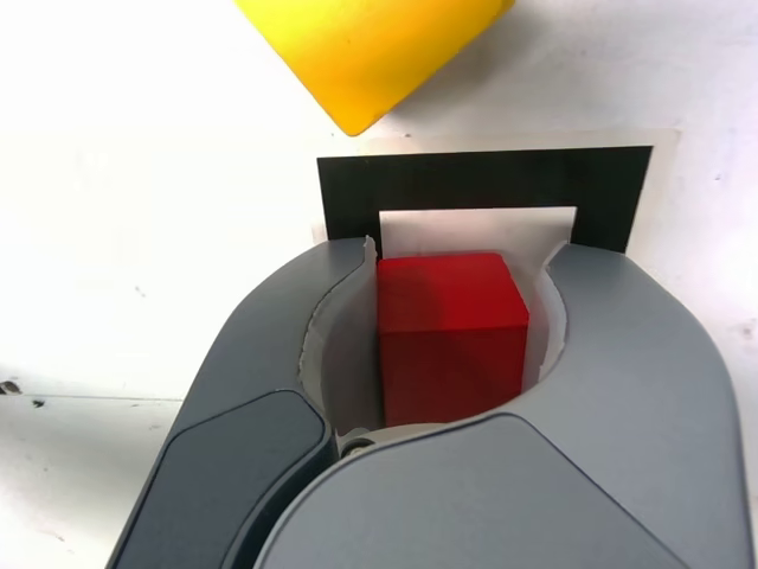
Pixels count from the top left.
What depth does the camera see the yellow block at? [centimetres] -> around 9 centimetres
